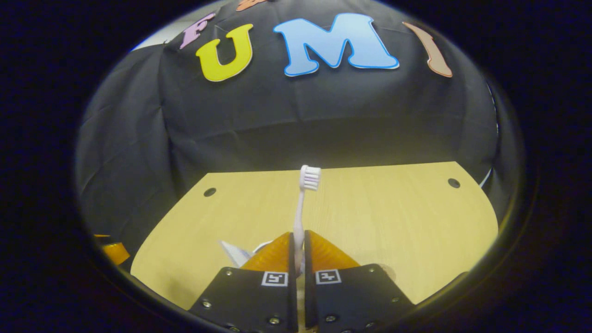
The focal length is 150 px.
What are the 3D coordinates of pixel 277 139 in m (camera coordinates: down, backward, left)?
(-0.114, -0.484, 0.064)

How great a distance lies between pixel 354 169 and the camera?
463mm

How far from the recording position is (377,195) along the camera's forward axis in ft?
1.10

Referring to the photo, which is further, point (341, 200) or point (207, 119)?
point (207, 119)

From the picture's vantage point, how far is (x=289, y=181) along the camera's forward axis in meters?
0.46

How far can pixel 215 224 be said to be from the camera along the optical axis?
324 mm

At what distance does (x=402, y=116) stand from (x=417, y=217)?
32.8 cm

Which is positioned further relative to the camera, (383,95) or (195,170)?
(195,170)

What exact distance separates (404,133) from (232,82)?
0.60 m

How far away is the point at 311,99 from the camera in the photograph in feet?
1.26

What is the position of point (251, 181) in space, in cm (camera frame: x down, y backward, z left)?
(4.4, -50.2, 16.0)

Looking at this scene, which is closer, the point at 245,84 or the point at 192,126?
the point at 245,84

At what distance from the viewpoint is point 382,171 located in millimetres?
422

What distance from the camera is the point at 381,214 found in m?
0.28

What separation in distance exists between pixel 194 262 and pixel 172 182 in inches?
28.37

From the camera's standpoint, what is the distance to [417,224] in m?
0.22

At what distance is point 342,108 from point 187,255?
1.991 ft

